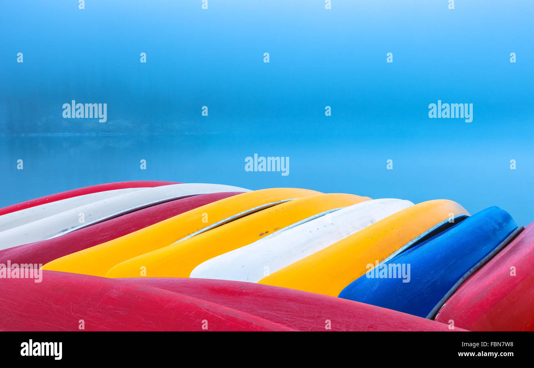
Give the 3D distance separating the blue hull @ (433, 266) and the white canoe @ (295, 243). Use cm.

96.6

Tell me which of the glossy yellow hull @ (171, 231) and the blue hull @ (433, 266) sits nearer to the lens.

blue hull

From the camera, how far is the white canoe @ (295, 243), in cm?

389.7

